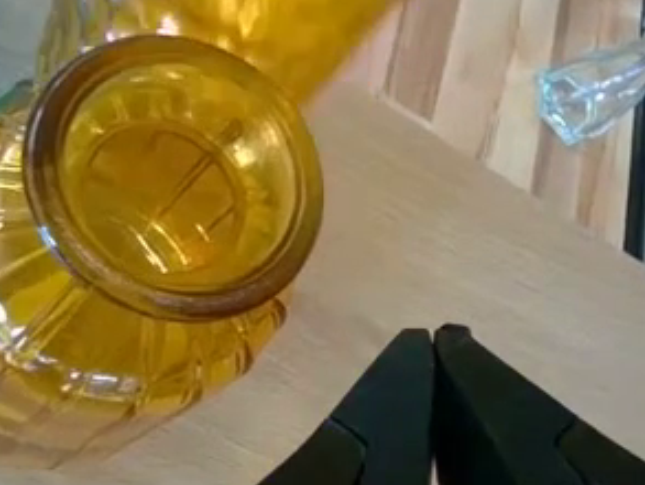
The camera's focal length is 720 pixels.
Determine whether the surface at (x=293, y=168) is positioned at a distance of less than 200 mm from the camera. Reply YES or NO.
YES

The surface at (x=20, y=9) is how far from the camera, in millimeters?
199 mm

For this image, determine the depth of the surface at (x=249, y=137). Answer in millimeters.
90 mm

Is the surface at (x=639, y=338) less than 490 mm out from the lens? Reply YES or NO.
YES

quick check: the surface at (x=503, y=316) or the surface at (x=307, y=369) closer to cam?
the surface at (x=307, y=369)

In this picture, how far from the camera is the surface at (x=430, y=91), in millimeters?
467 mm

